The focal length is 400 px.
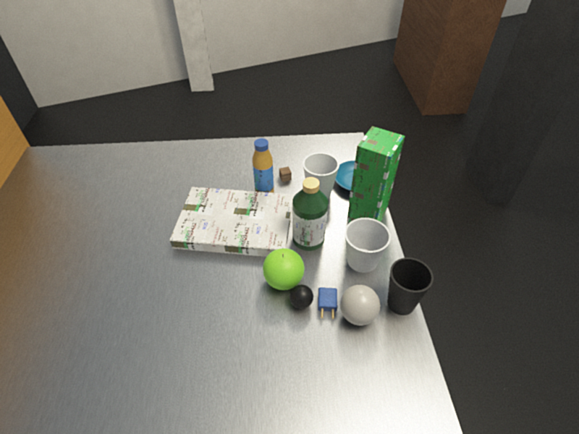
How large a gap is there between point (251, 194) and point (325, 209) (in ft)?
0.691

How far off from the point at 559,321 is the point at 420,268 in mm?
1266

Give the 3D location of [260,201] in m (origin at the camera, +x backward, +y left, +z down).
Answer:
(-0.868, 0.062, -0.034)

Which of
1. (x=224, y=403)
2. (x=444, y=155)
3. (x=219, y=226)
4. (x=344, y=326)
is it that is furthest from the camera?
(x=444, y=155)

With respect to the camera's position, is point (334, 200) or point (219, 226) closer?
point (219, 226)

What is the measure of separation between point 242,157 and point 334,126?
1.601 m

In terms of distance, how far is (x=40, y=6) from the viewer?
2322 millimetres

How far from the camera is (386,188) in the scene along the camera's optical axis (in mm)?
773

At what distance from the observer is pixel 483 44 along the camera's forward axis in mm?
2263

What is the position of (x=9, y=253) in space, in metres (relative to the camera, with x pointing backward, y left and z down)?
(-0.807, 0.566, 0.074)

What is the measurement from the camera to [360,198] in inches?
31.28

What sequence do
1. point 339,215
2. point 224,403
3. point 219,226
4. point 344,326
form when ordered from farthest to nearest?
point 339,215 > point 219,226 > point 344,326 > point 224,403

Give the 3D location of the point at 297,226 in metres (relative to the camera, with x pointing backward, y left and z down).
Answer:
(-0.767, -0.016, 0.019)

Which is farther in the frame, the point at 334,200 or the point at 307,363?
the point at 334,200

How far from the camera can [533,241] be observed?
1.848 m

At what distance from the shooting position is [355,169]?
2.471ft

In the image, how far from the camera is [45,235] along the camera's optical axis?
0.840 m

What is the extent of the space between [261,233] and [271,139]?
0.362 metres

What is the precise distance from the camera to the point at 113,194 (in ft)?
3.037

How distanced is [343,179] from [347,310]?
1.248 ft

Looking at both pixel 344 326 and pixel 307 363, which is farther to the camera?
pixel 344 326

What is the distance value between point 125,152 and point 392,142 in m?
0.688

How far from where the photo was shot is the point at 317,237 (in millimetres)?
781
